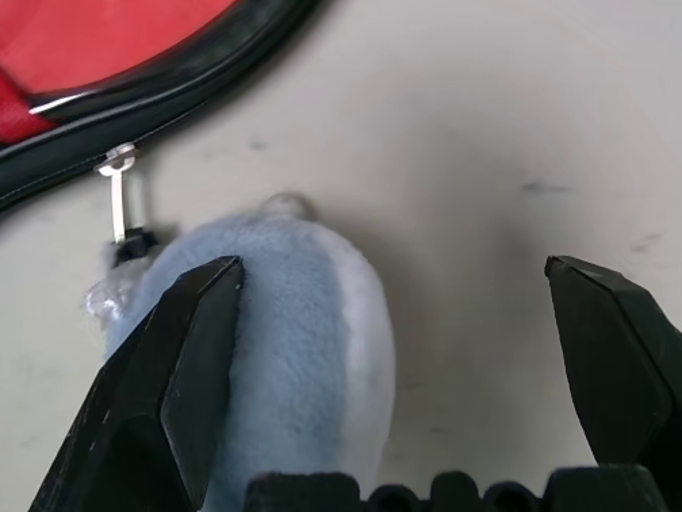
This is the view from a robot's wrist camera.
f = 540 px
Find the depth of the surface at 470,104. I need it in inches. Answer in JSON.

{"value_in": 7.3}

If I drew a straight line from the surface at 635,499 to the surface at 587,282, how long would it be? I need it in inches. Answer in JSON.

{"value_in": 2.1}

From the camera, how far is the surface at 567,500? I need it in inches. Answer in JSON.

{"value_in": 2.5}

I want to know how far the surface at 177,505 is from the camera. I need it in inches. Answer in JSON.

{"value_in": 3.4}

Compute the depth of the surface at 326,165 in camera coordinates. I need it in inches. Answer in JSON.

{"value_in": 7.1}

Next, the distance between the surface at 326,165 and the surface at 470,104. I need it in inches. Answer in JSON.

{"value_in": 2.2}

